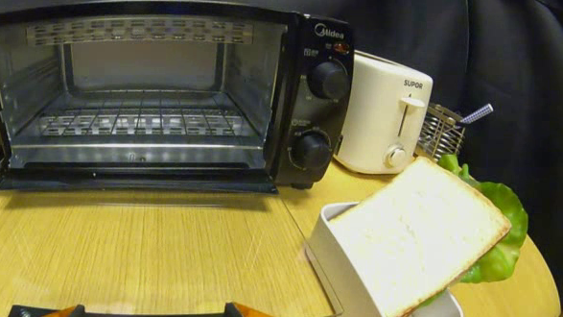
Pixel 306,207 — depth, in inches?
About 12 in.
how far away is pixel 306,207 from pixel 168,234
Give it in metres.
It's about 0.14 m.
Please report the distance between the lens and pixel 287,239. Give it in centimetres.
I'd estimate 25 cm.
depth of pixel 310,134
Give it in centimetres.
I'd estimate 26 cm.
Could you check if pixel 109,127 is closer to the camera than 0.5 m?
Yes.
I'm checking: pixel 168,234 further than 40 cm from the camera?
No.
